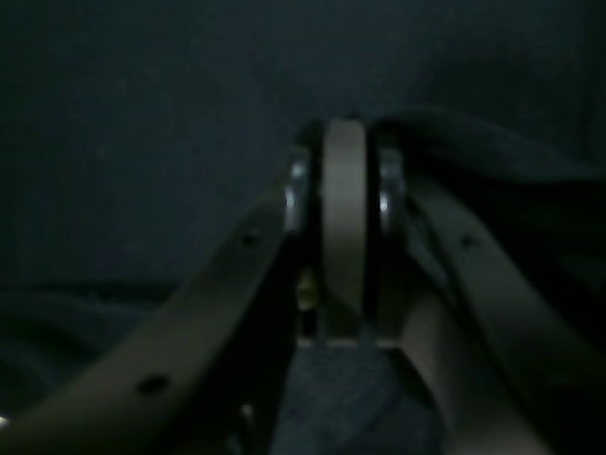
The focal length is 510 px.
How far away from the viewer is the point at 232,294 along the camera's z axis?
0.075 metres

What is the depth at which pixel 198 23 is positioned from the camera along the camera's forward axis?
0.830ft

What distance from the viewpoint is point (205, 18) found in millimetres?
251

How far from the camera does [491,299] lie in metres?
0.069

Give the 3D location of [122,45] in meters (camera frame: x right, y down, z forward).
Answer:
(-0.098, -0.101, 0.288)

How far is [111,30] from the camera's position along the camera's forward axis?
292 millimetres

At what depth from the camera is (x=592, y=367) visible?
0.058 m

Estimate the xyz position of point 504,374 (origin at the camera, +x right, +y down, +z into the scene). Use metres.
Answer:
(0.024, 0.017, 0.058)

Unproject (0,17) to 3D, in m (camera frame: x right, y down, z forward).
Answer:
(-0.207, -0.146, 0.368)

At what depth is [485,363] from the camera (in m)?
0.062

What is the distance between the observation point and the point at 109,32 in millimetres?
294

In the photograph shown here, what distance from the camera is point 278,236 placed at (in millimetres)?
88
